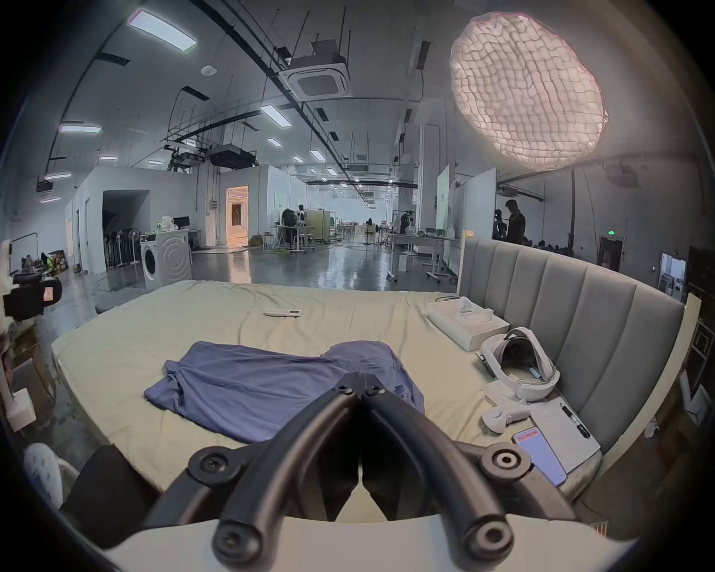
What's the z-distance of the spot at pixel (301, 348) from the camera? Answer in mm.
623 mm

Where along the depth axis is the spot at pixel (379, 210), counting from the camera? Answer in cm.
699.4 cm

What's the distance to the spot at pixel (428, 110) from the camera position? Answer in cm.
353.1 cm

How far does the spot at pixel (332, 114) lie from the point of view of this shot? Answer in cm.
558.3 cm

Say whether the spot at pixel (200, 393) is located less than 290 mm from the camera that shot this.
no

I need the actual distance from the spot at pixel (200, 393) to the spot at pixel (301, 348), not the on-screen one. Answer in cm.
32.8 cm

